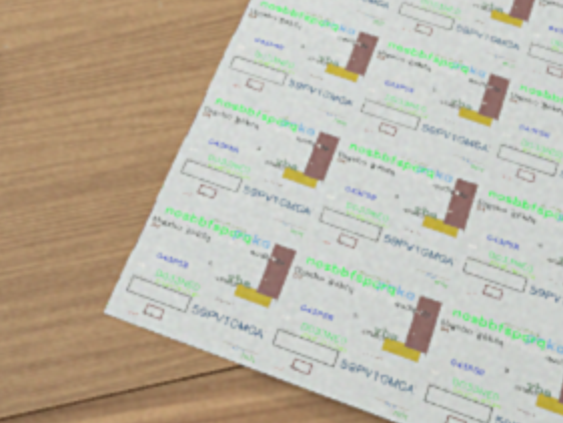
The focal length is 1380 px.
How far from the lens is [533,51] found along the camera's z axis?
0.572m

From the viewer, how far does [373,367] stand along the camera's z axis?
486mm

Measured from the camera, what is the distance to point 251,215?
513mm

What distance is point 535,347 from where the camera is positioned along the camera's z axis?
49.8 cm

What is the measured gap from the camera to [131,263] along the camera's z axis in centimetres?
49.5

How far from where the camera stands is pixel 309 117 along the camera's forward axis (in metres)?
0.540

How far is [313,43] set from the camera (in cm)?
56.1

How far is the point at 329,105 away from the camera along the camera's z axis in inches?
21.44
